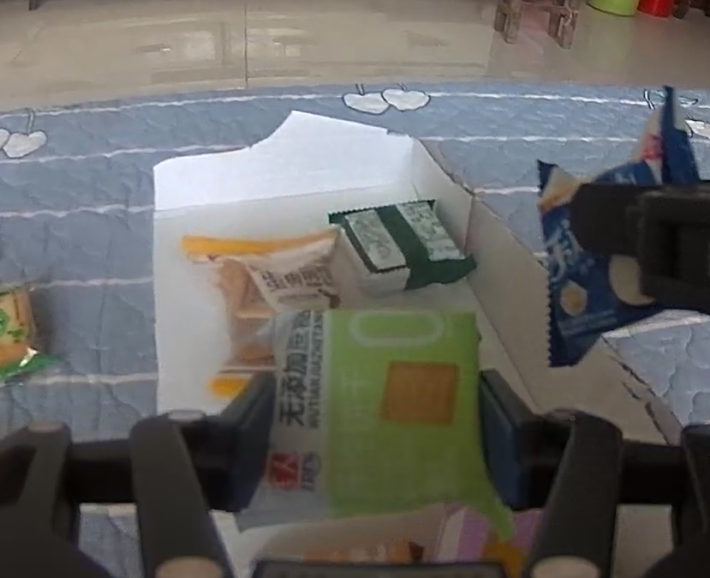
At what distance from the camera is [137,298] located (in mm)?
300

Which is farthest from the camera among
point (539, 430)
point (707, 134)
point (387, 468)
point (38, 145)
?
point (707, 134)

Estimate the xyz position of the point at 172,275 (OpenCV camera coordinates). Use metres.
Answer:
(-0.091, -0.006, 0.313)

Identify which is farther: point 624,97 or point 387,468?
point 624,97

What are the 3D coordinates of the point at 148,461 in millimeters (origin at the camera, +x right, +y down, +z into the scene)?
(-29, 24, 84)

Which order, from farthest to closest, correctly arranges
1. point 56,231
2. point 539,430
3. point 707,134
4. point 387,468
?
point 707,134 → point 56,231 → point 387,468 → point 539,430

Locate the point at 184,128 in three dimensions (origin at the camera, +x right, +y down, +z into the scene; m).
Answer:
(-0.118, -0.109, 0.423)

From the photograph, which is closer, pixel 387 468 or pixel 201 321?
pixel 387 468

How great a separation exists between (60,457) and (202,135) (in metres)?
0.363

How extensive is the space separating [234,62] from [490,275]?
1.664 m

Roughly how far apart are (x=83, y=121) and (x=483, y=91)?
315 millimetres

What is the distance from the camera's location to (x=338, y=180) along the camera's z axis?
1.212ft

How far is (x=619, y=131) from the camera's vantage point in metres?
0.467

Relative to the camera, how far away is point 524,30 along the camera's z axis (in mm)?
2096

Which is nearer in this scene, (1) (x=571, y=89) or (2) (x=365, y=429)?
(2) (x=365, y=429)

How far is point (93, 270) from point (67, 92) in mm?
1567

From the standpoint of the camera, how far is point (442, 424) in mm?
126

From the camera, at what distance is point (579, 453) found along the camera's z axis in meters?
0.086

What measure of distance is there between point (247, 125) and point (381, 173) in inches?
4.56

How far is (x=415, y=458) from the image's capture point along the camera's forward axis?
12.4 centimetres

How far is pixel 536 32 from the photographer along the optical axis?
6.863 feet

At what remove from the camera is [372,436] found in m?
0.126
